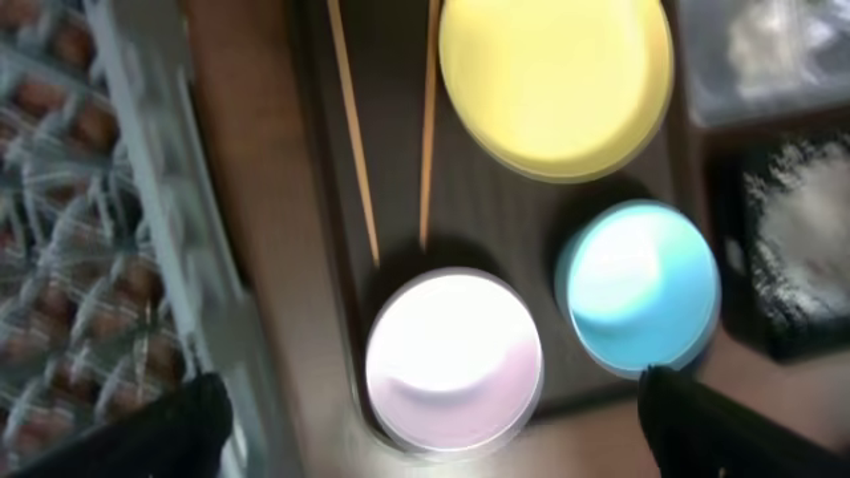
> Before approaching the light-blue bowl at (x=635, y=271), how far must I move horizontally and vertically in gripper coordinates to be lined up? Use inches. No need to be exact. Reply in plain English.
Aligning the claw with the light-blue bowl at (x=635, y=271) in the gripper's own frame takes 7 in right and 4 in down.
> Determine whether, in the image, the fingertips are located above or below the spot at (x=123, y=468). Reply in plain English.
The fingertips appear above the spot at (x=123, y=468) in the image.
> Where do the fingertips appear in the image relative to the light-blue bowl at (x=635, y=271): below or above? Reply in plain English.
The fingertips appear below the light-blue bowl at (x=635, y=271) in the image.
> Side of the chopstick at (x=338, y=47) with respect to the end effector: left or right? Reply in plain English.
Relative to the end effector, the chopstick at (x=338, y=47) falls on the left.
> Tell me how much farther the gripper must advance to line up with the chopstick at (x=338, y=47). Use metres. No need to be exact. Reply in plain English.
The remaining forward travel before the fingers are even with the chopstick at (x=338, y=47) is 0.27 m.
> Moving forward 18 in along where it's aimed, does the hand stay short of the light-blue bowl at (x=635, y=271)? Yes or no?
No.
